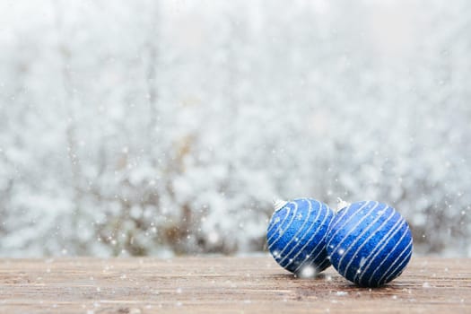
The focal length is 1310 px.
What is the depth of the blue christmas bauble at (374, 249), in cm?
88.7
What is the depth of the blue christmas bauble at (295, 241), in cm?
93.9
